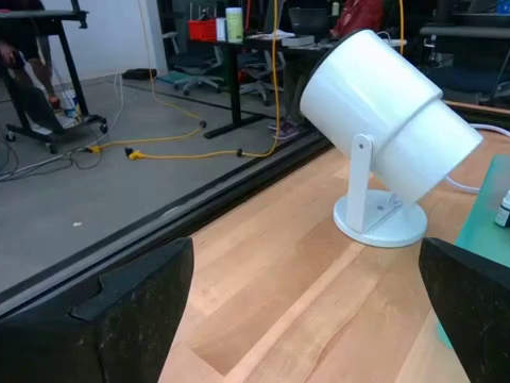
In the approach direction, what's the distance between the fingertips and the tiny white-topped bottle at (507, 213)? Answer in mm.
248 millimeters
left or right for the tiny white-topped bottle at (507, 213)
right
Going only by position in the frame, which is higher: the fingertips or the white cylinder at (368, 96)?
the white cylinder at (368, 96)
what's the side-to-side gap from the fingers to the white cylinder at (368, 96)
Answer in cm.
right: 6.8 centimeters
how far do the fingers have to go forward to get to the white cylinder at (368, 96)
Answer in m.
0.217 meters
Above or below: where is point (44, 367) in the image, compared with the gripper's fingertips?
below
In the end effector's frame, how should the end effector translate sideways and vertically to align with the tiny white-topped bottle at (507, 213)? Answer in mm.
right: 239 millimeters, then down: 90 millimeters
